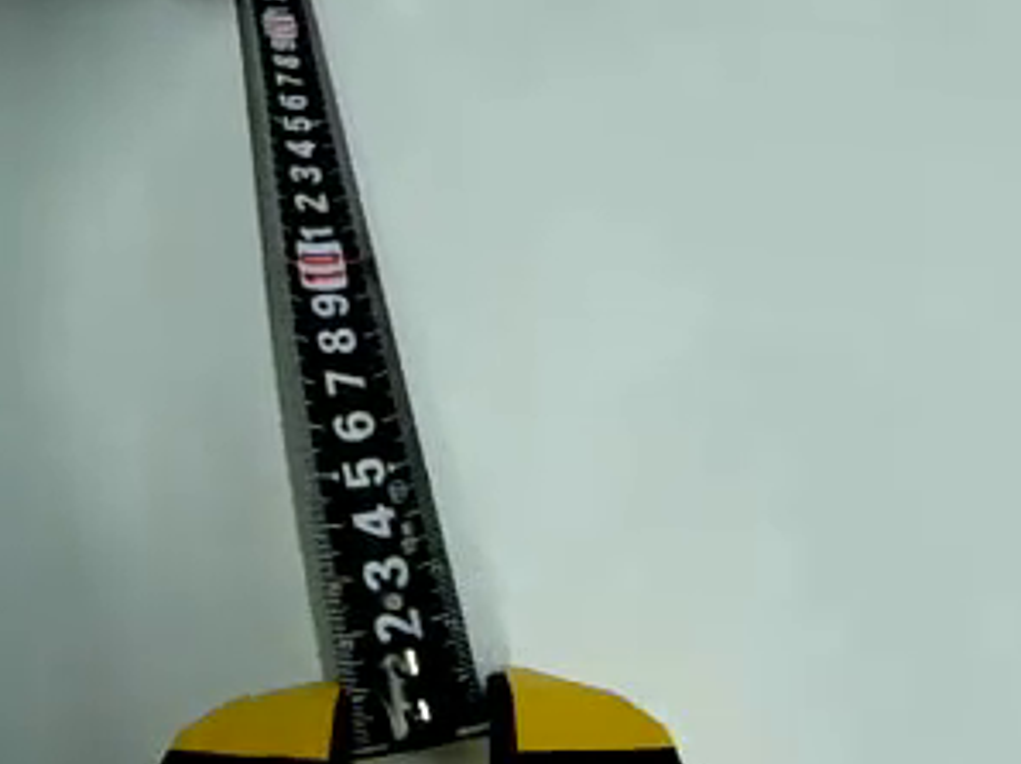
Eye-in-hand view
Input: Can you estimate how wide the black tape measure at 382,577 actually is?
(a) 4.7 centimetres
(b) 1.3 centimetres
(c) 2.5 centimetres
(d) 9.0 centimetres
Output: (c) 2.5 centimetres
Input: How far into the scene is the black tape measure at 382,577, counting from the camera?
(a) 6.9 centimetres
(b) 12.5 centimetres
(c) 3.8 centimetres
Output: (b) 12.5 centimetres
